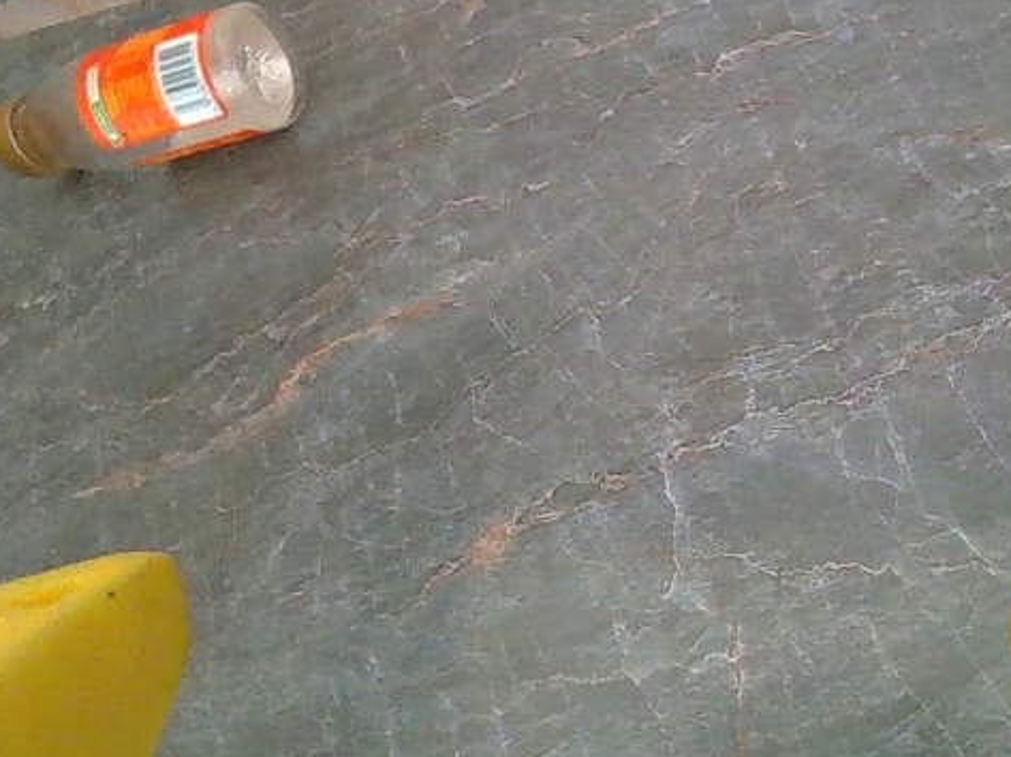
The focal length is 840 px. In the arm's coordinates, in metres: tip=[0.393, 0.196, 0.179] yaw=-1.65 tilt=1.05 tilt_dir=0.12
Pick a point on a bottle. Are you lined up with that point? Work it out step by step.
Bottle: at (201, 82)
Where the gripper would land if lowered straight down: (797, 711)
Gap right in the image ≈ -0.222 m
Gap up in the image ≈ 0.251 m
Image right, in the arm's axes = (cos(yaw), sin(yaw)) = (cos(-1.65), sin(-1.65)) = (-0.079, -0.997)
Image up, in the arm's axes = (-sin(yaw), cos(yaw)) = (0.997, -0.079)
Move = gap right * image right + gap up * image up = -0.222 * (-0.079, -0.997) + 0.251 * (0.997, -0.079) = (0.268, 0.202) m
Goal = tip + move = (0.393, 0.196) + (0.268, 0.202) = (0.661, 0.398) m
Length of the move = sqrt(0.268^2 + 0.202^2) = 0.336 m
Lined up (within 0.02 m)? 0.336 >= 0.02, so no
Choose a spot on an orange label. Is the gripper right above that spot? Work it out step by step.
Orange label: at (146, 90)
Where the gripper would land if lowered straight down: (797, 711)
Gap right in the image ≈ -0.250 m
Gap up in the image ≈ 0.252 m
Image right, in the arm's axes = (cos(yaw), sin(yaw)) = (cos(-1.65), sin(-1.65)) = (-0.079, -0.997)
Image up, in the arm's axes = (-sin(yaw), cos(yaw)) = (0.997, -0.079)
Move = gap right * image right + gap up * image up = -0.250 * (-0.079, -0.997) + 0.252 * (0.997, -0.079) = (0.271, 0.229) m
Goal = tip + move = (0.393, 0.196) + (0.271, 0.229) = (0.664, 0.425) m
Length of the move = sqrt(0.271^2 + 0.229^2) = 0.355 m
Lined up (within 0.02 m)? 0.355 >= 0.02, so no
